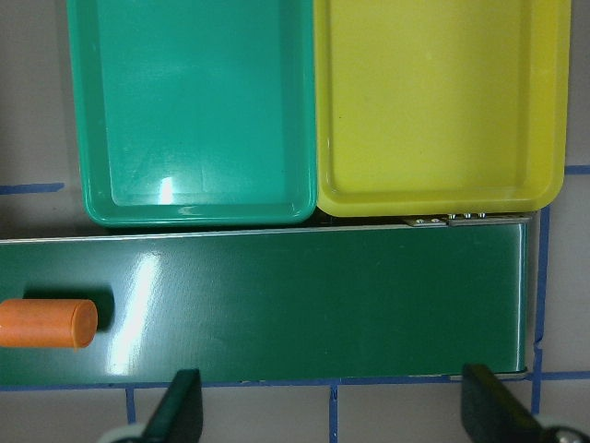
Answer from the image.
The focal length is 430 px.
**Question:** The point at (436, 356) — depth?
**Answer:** 42.9 centimeters

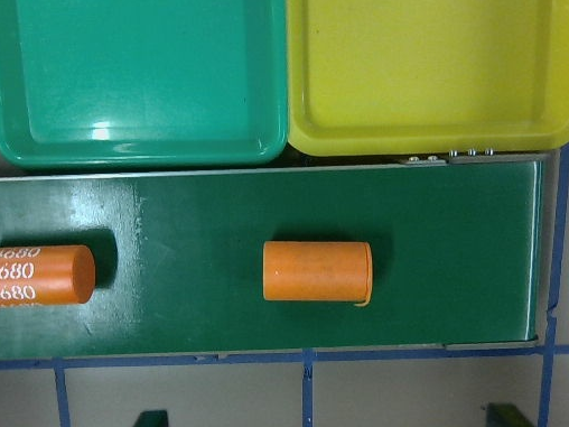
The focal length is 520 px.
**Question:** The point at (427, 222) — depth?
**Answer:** 41.8 centimeters

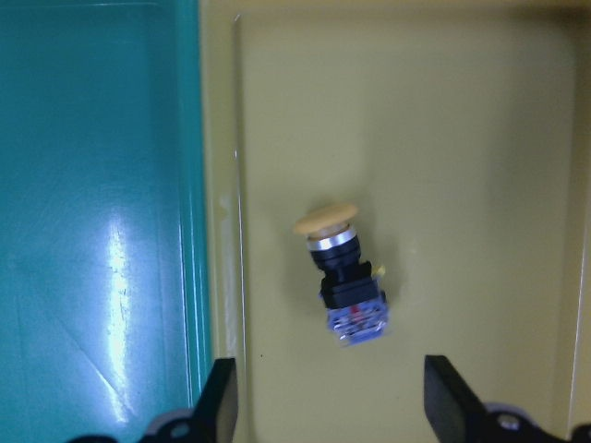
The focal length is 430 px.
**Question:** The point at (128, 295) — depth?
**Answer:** 26.8 centimeters

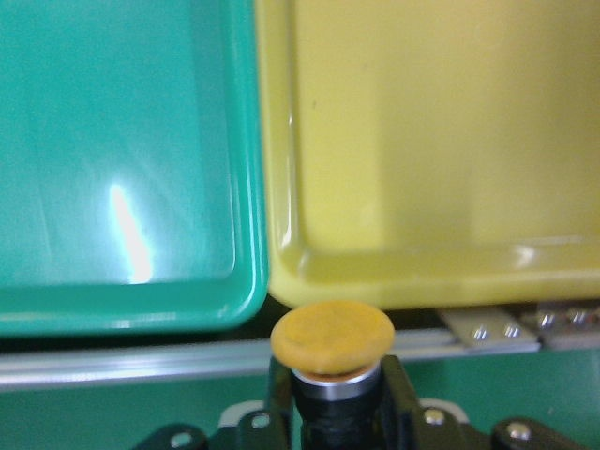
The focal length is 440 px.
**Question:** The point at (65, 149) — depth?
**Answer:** 24.1 centimeters

